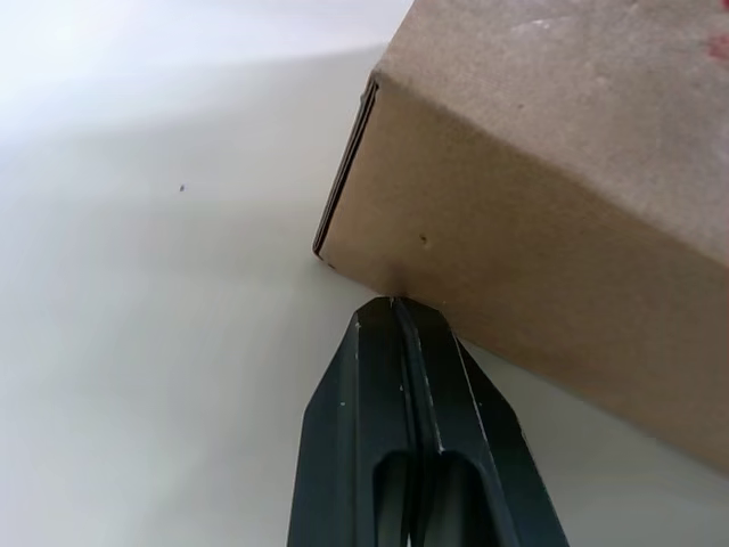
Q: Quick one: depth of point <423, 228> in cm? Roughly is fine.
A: 7 cm
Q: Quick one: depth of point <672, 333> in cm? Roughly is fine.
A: 7 cm
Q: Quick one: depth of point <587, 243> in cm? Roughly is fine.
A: 6 cm
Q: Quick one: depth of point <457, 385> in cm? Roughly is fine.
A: 6 cm
